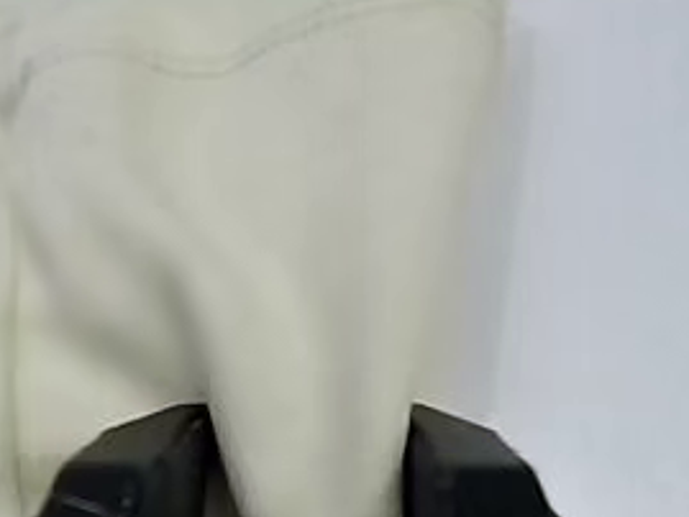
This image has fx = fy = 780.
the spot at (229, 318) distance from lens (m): 0.097
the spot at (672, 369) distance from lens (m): 0.100
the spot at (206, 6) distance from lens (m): 0.134
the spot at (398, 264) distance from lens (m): 0.101
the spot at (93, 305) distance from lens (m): 0.107
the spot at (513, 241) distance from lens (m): 0.108
